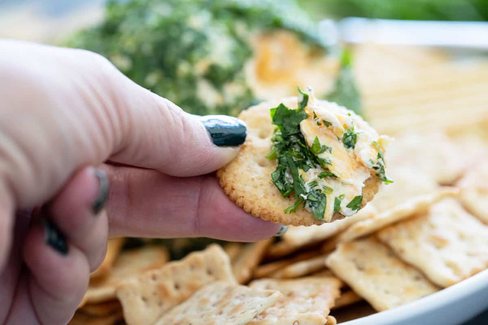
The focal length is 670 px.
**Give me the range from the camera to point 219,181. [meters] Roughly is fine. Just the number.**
0.20

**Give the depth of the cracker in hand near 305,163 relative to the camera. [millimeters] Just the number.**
194

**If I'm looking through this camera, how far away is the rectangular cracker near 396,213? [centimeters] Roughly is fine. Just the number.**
23

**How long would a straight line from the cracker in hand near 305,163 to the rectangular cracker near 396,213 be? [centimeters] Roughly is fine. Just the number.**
5

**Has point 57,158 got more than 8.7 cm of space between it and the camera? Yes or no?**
yes

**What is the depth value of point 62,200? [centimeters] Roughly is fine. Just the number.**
16

